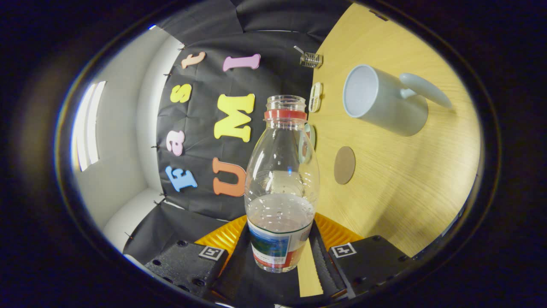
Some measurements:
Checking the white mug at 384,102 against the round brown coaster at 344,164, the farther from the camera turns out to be the round brown coaster.
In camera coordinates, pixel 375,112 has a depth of 0.111 metres.
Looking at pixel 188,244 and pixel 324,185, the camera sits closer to pixel 188,244.
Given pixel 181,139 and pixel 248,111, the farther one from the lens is pixel 181,139.
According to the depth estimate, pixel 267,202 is 0.096 metres from the camera.
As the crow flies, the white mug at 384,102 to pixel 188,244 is 0.214 metres.
